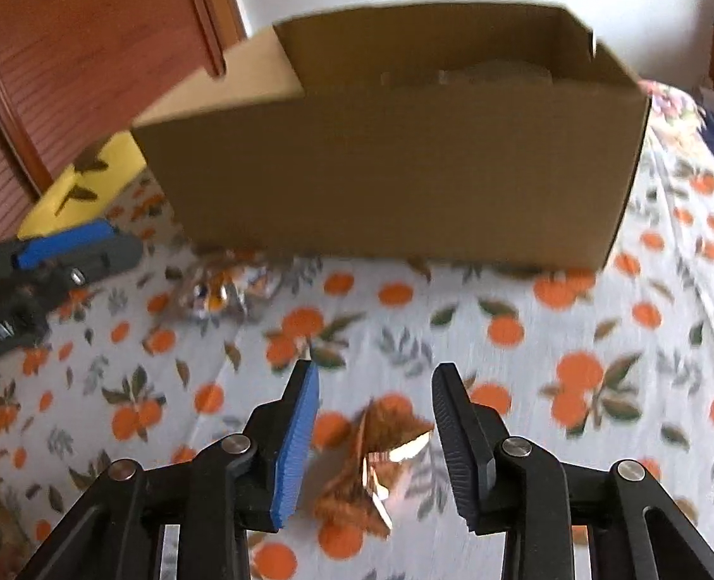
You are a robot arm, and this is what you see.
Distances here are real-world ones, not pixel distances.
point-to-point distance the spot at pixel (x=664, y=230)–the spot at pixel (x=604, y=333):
11.5 centimetres
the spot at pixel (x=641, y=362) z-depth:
16.8 centimetres
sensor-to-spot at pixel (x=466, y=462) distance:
7.8 centimetres
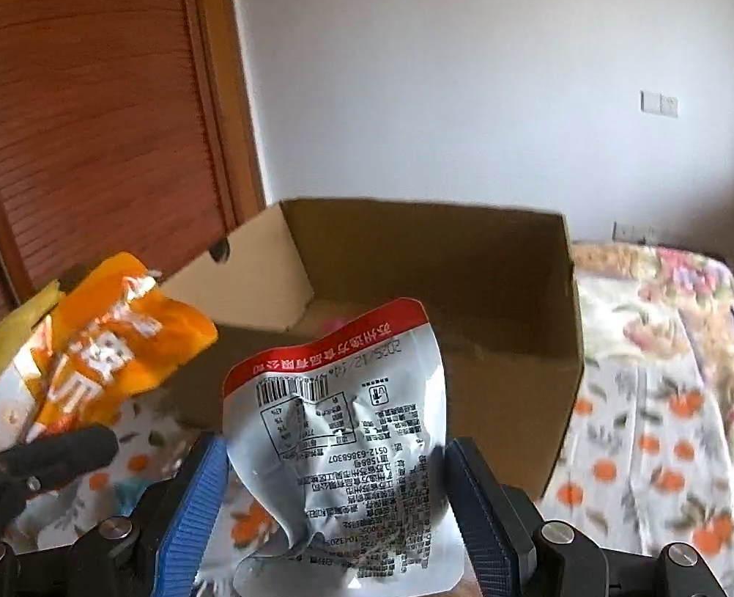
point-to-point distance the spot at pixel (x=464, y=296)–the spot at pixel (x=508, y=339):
6.5 centimetres
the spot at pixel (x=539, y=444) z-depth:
24.1 centimetres
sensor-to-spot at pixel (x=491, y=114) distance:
178.8 centimetres
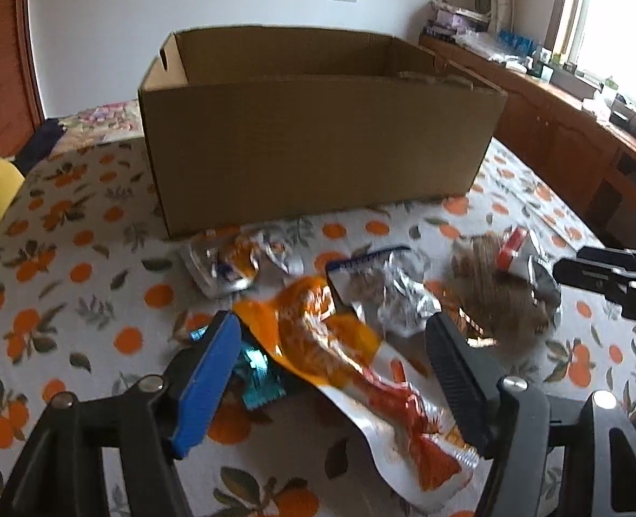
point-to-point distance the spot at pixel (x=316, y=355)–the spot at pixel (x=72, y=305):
17.7 centimetres
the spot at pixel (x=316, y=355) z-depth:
17.4 centimetres
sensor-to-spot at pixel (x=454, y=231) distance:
28.7 centimetres
